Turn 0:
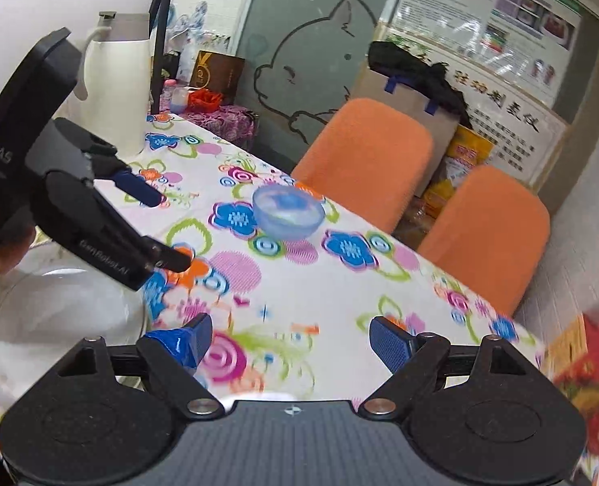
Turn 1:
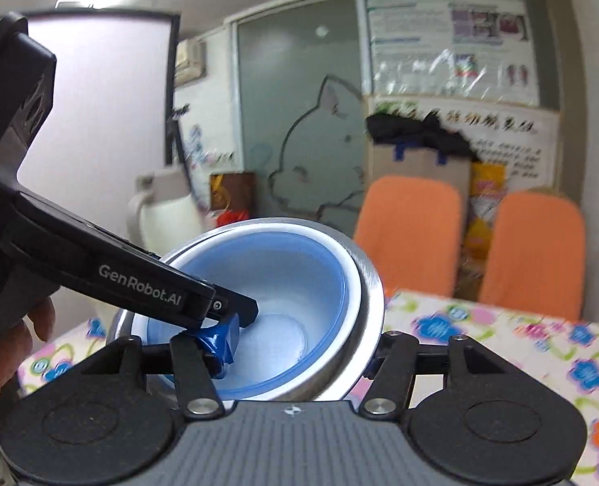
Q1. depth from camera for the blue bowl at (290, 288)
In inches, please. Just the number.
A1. 6

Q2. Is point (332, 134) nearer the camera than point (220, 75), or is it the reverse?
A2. point (332, 134)

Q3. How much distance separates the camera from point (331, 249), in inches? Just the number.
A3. 5

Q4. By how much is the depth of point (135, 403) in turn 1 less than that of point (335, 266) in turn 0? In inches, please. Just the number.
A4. 13

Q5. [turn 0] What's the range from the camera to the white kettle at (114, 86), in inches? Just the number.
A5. 13

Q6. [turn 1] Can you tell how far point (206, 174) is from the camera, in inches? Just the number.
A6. 79

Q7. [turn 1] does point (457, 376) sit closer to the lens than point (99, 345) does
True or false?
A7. true

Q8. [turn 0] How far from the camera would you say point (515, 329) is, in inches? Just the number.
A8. 16

